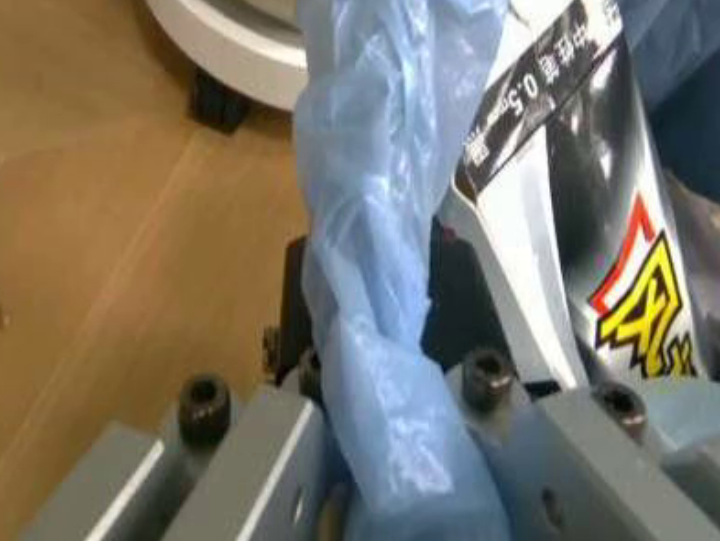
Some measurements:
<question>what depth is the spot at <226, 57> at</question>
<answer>50.8 centimetres</answer>
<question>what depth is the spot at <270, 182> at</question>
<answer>57.5 centimetres</answer>
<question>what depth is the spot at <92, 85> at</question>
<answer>58.3 centimetres</answer>
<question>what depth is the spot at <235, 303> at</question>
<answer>52.5 centimetres</answer>
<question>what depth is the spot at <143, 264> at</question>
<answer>52.3 centimetres</answer>
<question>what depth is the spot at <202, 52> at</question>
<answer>51.6 centimetres</answer>
